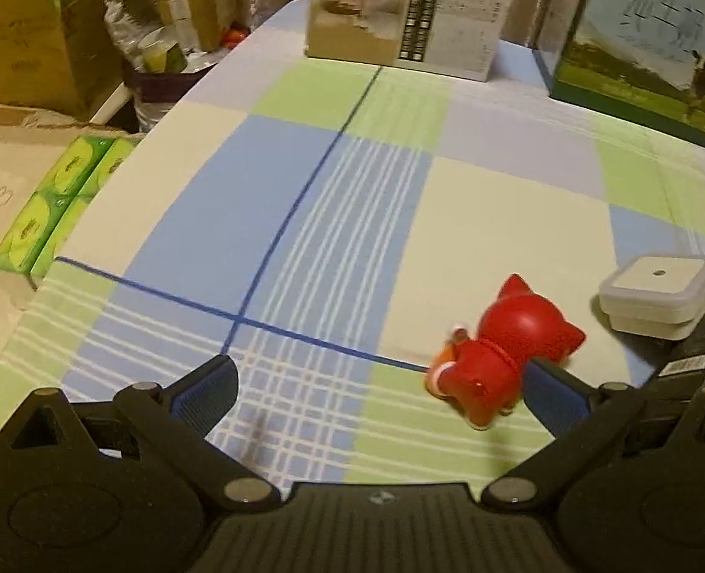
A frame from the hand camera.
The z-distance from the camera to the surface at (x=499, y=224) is 0.28 m.
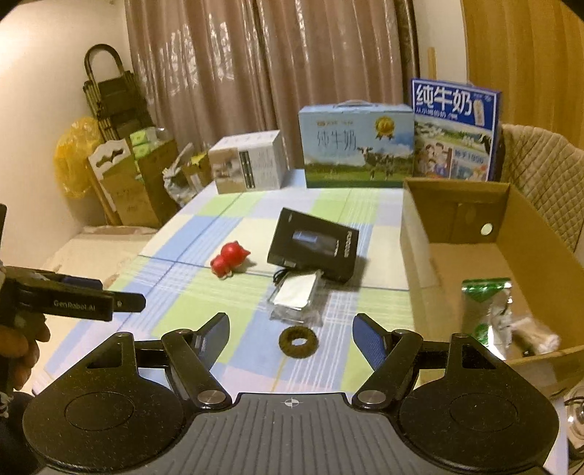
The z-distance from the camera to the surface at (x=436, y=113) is 0.51 m.
